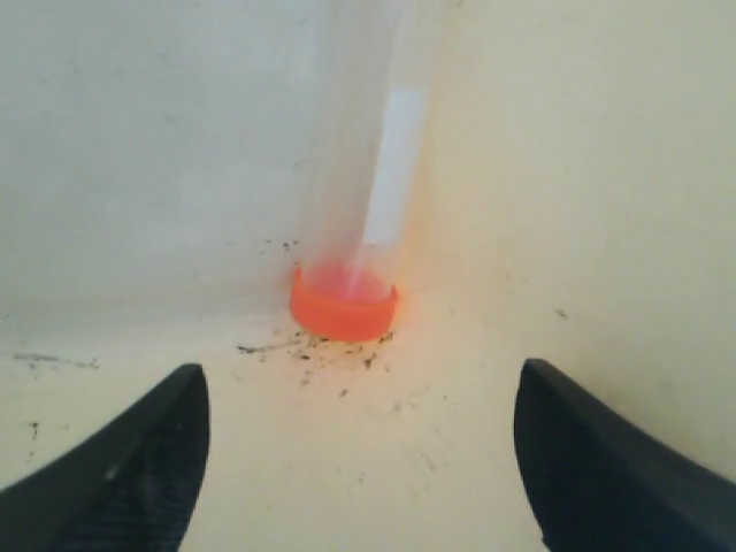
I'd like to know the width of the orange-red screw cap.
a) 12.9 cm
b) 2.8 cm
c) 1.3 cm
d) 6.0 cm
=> b)
